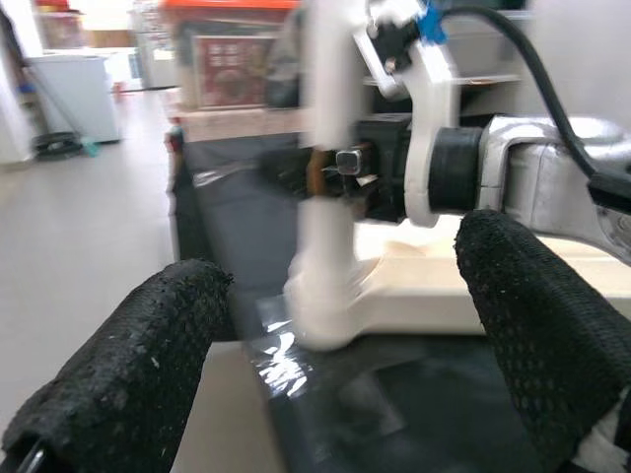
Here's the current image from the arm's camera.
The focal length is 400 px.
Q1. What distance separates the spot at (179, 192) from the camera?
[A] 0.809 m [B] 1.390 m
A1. [A] 0.809 m

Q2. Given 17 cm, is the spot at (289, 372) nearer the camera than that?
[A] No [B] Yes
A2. [A] No

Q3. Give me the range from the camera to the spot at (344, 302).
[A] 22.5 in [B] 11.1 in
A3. [B] 11.1 in

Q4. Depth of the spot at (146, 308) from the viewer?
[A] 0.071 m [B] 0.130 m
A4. [A] 0.071 m

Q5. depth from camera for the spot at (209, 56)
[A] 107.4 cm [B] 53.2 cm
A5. [A] 107.4 cm

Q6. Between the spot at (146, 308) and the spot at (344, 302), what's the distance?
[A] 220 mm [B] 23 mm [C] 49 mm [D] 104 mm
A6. [A] 220 mm

